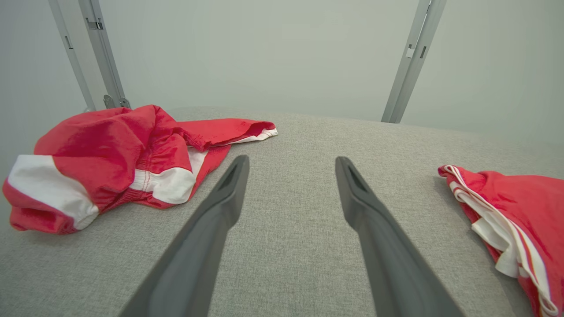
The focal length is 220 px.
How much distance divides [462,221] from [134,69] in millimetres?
961

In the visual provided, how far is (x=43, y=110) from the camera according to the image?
1.784 ft

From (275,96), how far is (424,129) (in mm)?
471

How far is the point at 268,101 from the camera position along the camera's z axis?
768 mm

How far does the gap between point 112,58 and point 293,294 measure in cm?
93.2

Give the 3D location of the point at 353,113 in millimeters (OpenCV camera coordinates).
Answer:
(253, -133, 760)

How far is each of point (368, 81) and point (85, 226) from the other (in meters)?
0.75

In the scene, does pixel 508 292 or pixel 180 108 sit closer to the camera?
pixel 508 292

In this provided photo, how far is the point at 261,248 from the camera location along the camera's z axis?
19.7 cm

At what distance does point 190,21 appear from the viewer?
0.65 meters

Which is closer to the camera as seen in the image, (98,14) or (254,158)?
(254,158)

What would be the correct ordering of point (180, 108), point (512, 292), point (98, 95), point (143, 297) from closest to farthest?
point (143, 297) < point (512, 292) < point (180, 108) < point (98, 95)

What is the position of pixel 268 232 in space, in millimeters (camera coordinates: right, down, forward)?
(-13, 80, 210)

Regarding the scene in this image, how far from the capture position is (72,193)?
0.18m

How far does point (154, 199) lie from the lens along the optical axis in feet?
0.71

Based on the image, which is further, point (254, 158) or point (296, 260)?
point (254, 158)

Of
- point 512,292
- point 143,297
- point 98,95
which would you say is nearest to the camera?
point 143,297

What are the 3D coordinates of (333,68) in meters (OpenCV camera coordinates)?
(0.166, -0.267, 0.688)

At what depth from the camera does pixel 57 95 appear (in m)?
0.57

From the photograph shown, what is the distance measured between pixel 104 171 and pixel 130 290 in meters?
0.11

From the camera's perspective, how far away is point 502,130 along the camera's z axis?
0.74m

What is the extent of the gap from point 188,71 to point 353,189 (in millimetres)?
795

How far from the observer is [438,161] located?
1.065ft
